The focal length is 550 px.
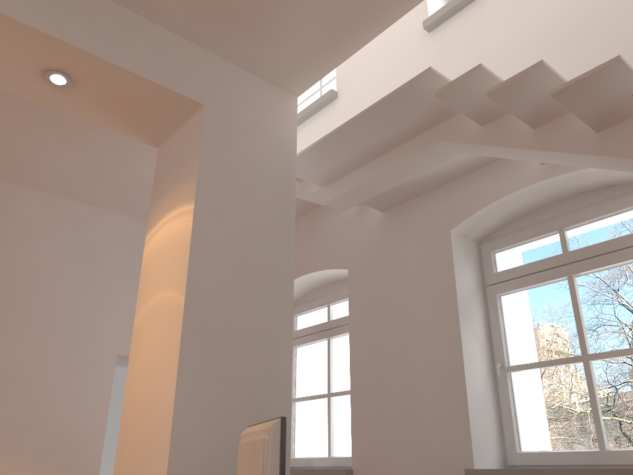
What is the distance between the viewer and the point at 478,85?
2.86 meters

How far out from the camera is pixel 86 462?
4690 mm

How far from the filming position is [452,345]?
3777 mm

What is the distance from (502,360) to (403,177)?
145cm

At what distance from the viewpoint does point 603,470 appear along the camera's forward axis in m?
2.78

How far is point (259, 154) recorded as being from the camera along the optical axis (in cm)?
344

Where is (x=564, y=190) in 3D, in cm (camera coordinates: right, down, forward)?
(167, -31, 369)

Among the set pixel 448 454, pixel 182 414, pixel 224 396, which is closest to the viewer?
pixel 182 414

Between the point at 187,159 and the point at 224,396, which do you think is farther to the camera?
the point at 187,159

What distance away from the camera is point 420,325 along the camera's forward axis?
13.2 feet

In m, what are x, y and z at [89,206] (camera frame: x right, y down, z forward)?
(-2.23, -0.31, 5.39)

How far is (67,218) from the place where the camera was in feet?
17.1

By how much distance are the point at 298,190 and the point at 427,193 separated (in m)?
1.04

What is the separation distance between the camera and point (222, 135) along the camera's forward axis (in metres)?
3.29

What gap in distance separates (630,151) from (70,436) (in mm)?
4636

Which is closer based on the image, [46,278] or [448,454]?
[448,454]

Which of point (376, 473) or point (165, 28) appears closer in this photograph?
point (165, 28)

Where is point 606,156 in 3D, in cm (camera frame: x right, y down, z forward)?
(136, -38, 258)

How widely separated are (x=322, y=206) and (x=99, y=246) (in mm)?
2207

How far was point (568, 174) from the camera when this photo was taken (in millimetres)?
3454

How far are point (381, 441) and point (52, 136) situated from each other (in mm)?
3434

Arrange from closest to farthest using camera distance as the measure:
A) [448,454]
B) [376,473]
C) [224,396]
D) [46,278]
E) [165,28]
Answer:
[224,396], [165,28], [448,454], [376,473], [46,278]

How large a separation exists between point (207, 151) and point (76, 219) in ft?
8.86
